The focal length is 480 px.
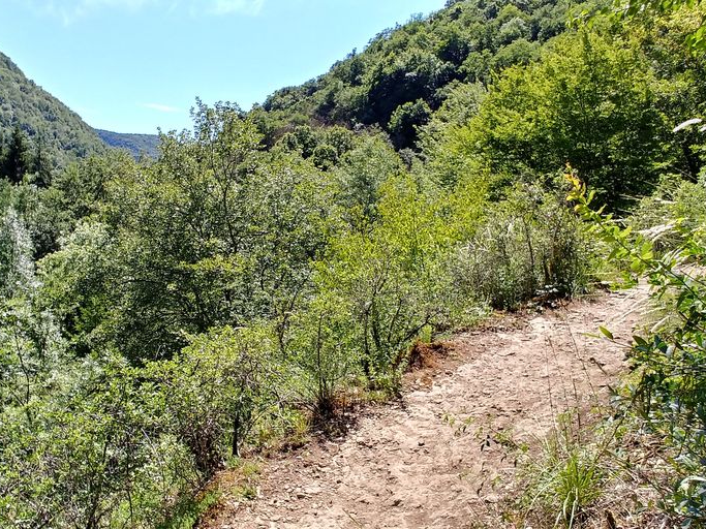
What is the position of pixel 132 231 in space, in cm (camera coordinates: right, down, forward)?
(-625, -92, 1271)

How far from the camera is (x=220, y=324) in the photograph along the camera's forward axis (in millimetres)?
10904

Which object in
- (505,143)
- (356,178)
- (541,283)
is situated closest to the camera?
(541,283)

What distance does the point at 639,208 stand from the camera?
383 inches

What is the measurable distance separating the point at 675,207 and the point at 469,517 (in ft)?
9.75

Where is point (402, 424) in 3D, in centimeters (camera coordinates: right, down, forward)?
(53, 182, 556)

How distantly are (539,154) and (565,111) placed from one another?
1.65 meters

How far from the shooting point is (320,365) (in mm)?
5905

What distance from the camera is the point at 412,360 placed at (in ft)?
22.9

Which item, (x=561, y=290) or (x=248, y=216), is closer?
(x=561, y=290)

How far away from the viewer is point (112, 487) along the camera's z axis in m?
4.44

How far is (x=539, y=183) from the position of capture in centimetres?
944

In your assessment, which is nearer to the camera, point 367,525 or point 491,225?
point 367,525

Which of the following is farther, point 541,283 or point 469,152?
point 469,152

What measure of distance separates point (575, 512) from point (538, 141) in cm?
1730

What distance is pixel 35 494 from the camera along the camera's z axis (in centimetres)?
426

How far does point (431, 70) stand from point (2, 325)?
73.4 m

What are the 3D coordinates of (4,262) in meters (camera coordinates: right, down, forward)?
(-14.64, -0.07, 18.11)

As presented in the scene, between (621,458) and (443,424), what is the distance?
7.41 ft

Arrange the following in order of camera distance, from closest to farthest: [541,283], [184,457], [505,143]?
[184,457], [541,283], [505,143]

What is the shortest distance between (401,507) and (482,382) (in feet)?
7.29

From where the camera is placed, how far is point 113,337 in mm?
11748

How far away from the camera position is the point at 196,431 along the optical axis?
5020 millimetres
